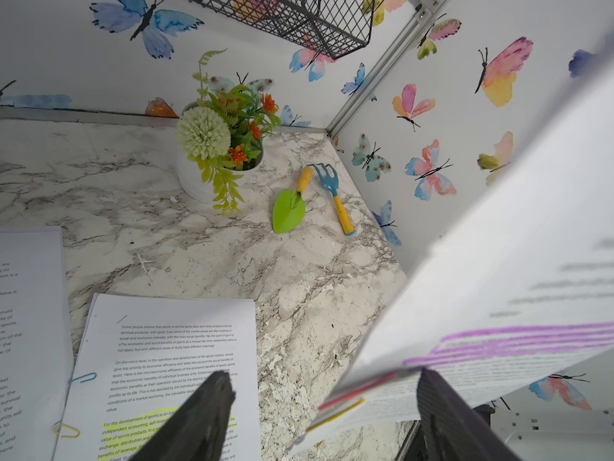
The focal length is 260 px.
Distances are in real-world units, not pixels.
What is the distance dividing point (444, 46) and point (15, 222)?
0.87 metres

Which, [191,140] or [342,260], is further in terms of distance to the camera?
[342,260]

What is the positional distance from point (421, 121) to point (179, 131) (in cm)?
63.2

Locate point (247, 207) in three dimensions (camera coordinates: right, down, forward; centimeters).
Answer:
(-11.8, -4.2, 52.5)

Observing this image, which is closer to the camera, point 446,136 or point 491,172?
point 491,172

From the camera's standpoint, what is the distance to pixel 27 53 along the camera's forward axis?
1.167 ft

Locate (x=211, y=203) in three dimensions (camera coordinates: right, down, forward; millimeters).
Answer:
(-168, -45, 469)

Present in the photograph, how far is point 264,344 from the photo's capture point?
0.42 meters

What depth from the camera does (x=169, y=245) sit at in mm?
409

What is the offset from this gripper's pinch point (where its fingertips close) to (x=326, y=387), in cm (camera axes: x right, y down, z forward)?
(3.0, 20.6, 35.5)

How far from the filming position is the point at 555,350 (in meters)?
0.10

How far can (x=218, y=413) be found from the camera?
86mm

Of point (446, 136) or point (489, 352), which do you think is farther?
point (446, 136)

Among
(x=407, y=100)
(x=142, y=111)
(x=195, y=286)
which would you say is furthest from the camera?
(x=407, y=100)

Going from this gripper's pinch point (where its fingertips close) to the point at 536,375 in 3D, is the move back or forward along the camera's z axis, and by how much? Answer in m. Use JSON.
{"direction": "forward", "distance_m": 0.031}

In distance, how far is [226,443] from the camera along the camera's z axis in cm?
33.6

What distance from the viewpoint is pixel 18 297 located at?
29.5cm

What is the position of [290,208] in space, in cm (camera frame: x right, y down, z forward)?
(-3.4, -4.5, 55.9)

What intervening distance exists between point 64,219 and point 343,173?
636mm

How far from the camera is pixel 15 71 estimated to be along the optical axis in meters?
0.36

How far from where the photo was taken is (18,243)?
31.5cm

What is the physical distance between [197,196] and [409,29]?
0.66m

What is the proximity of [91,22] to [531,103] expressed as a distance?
2.624 ft

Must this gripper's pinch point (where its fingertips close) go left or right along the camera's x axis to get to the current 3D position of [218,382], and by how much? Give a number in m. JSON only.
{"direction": "left", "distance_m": 0.034}

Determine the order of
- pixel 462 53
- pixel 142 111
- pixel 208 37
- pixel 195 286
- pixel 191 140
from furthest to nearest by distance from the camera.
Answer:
1. pixel 462 53
2. pixel 142 111
3. pixel 208 37
4. pixel 195 286
5. pixel 191 140

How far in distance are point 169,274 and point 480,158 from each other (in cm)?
71.9

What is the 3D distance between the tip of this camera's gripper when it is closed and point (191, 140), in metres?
0.33
